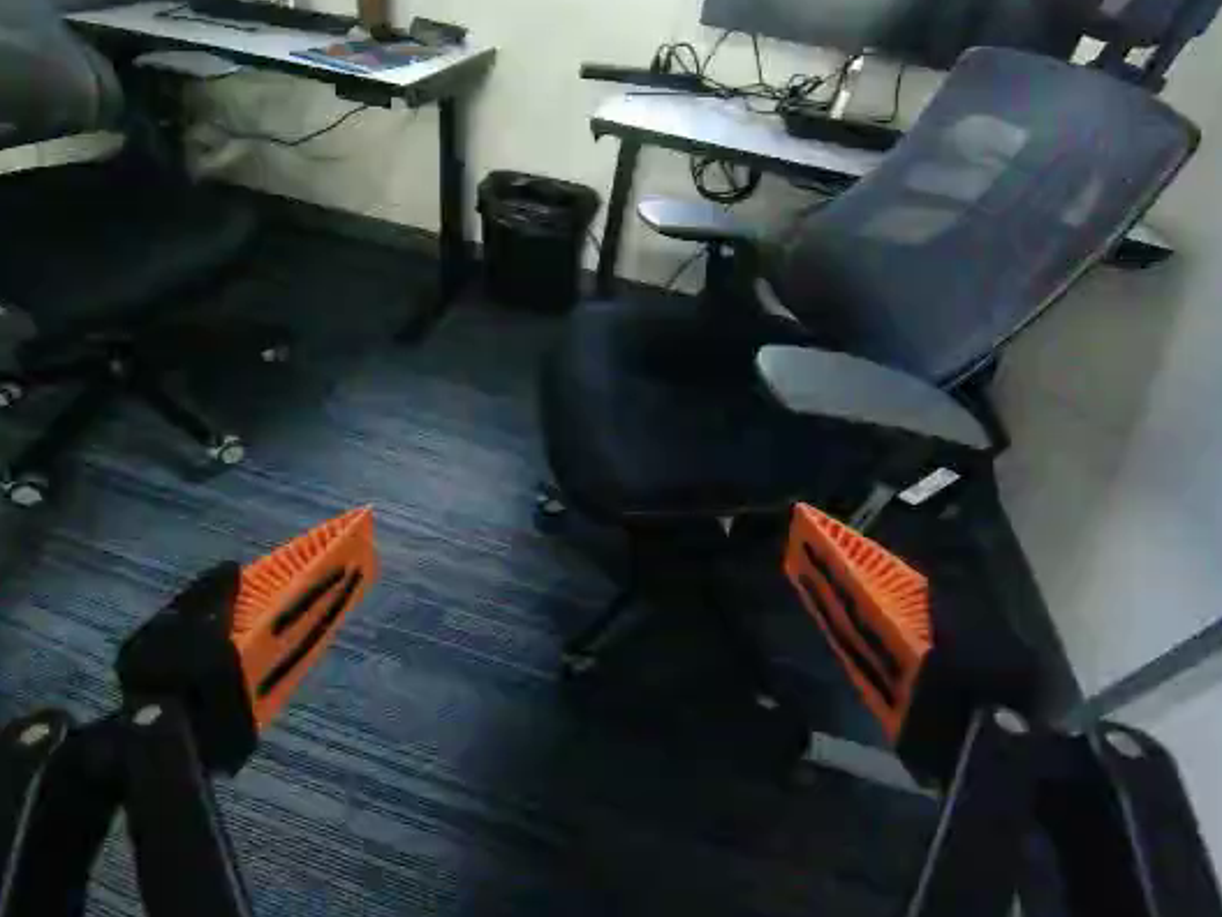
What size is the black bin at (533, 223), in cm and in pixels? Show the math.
Real size ≈ 42.0 cm
Edges: (518, 307), (542, 177)
Size in the image = sqrt((542 - 518)^2 + (307 - 177)^2) = 132 px
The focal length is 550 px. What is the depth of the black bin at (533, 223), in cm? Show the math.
Depth = focal length * real size / size in the image = 550 * 42.0 / 132 = 175.0 cm
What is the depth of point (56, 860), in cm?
9.0
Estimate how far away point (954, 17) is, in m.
1.217
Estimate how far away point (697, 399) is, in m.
0.844
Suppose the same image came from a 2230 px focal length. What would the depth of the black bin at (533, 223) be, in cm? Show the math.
Depth = focal length * real size / size in the image = 2230 * 42.0 / 132 = 709.5 cm
